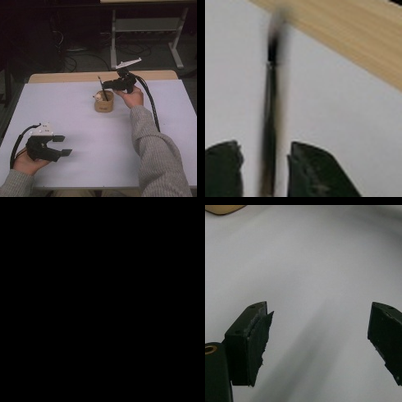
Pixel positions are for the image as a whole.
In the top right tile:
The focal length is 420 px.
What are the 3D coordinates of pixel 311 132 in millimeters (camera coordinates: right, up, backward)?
(4, -22, -270)

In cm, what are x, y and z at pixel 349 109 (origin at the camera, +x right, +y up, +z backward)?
(2.8, -0.8, -28.3)

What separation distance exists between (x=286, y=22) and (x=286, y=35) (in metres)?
0.03

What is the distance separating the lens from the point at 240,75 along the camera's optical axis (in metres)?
0.32

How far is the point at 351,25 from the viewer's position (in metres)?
0.39

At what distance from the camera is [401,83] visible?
328 mm

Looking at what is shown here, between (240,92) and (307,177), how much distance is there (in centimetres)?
22.2

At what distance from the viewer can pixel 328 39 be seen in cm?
37.9

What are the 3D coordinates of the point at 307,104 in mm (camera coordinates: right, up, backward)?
(1, -4, -291)

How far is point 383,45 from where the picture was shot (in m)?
0.36

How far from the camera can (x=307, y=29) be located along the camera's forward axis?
1.294 feet

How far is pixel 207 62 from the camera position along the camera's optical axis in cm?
33.8

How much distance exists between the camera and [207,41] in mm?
361

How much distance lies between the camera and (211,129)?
28.0 cm

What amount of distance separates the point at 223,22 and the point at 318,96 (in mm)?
137

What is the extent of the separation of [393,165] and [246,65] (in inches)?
5.56
